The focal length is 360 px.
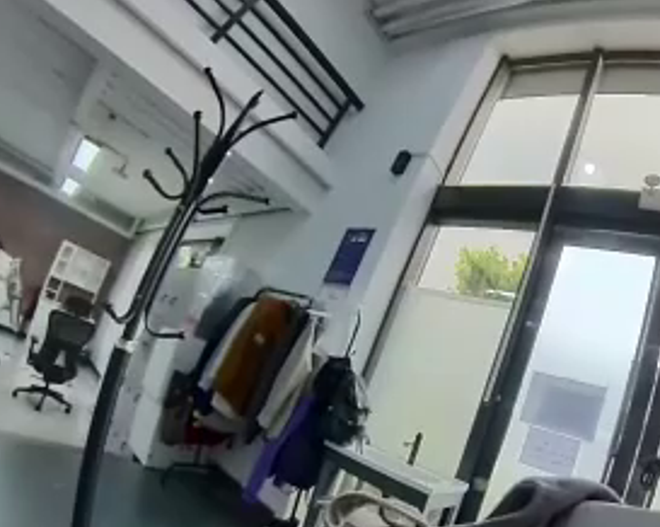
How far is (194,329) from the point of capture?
2.86m

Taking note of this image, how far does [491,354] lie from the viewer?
1.89 m

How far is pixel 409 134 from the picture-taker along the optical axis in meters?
3.01

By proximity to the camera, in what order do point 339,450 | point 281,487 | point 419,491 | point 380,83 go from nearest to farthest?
point 419,491, point 339,450, point 281,487, point 380,83

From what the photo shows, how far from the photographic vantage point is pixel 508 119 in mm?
2912

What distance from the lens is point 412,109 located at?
10.489 feet

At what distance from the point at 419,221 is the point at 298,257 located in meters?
1.02

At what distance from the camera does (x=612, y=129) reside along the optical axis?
216.3 centimetres

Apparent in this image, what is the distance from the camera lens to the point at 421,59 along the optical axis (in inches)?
143.82

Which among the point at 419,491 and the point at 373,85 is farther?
the point at 373,85

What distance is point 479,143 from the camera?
296.2 cm

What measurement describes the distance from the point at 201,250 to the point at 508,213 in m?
4.18

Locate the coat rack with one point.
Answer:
(119, 378)

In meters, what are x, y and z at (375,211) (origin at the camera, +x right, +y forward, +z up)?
(0.320, 2.741, 0.382)

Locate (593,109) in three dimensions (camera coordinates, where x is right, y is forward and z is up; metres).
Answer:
(1.884, 2.369, 1.345)

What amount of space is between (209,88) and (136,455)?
2.67m

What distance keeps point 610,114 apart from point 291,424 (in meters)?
3.08

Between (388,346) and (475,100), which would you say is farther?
(475,100)
